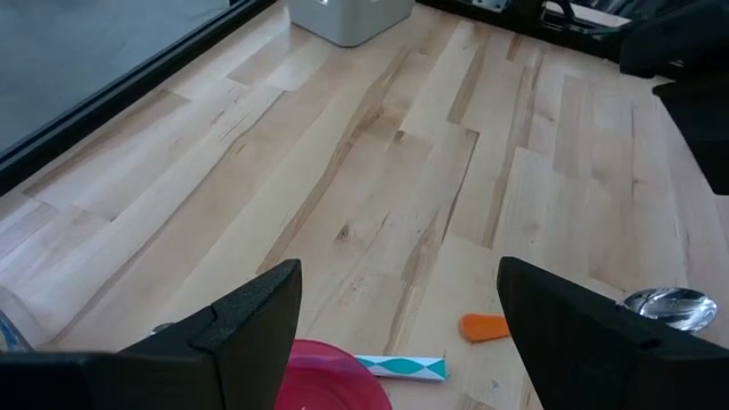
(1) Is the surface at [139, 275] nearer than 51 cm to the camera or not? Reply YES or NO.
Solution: YES
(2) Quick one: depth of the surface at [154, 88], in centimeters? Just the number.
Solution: 41.9
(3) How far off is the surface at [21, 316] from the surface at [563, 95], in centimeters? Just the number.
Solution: 61.1
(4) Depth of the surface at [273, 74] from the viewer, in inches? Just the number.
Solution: 18.1
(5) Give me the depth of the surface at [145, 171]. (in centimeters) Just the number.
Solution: 34.6
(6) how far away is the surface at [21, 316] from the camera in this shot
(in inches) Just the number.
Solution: 10.1
